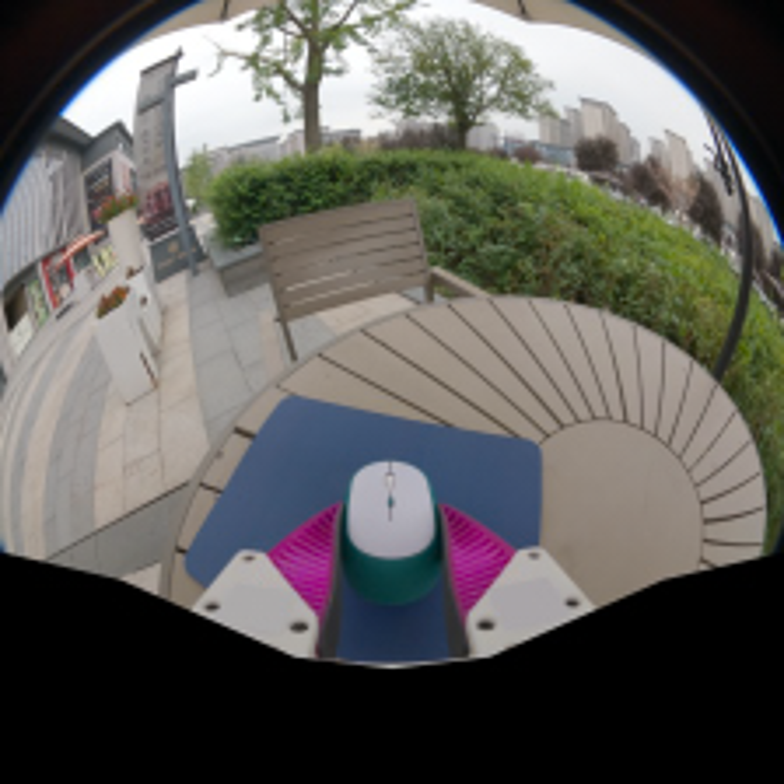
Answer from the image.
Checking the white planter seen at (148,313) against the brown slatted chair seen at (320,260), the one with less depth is the brown slatted chair.
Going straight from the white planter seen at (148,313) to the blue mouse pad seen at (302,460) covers 2524 mm.
